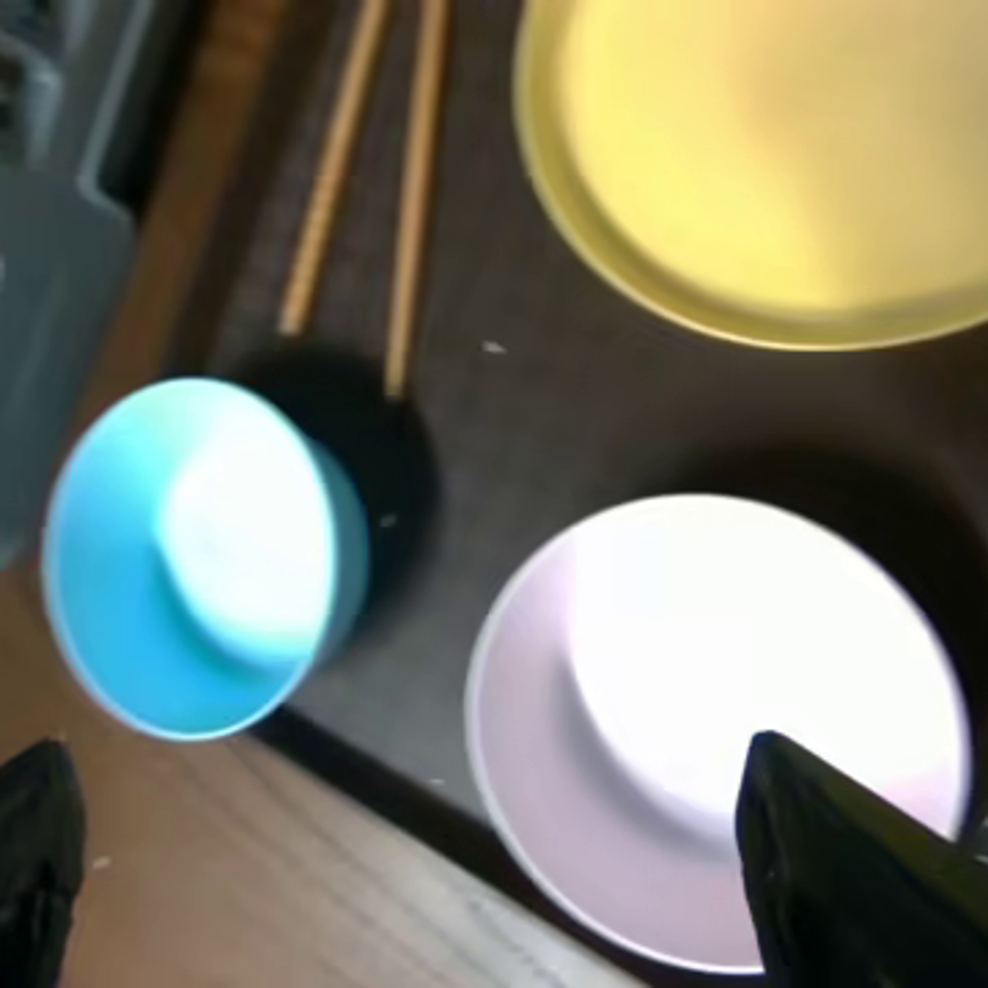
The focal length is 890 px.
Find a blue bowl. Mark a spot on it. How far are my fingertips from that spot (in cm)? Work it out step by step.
Where the fingertips would meet: at (390, 817), depth ≈ 9.5 cm
Blue bowl: at (209, 536), depth ≈ 34.5 cm
Forward = object depth - fingertip depth = 34.5 - 9.5 = 25.0 cm
Right of the fingertips ≈ -7.1 cm
Down from the fingertips ≈ -1.7 cm
Distance = √(forward² + right² + down²) = √(25.0² + (-7.1)² + (-1.7)²) = 26.0 cm
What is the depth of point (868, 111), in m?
0.26
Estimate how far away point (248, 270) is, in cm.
34.8
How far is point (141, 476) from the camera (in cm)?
33.5
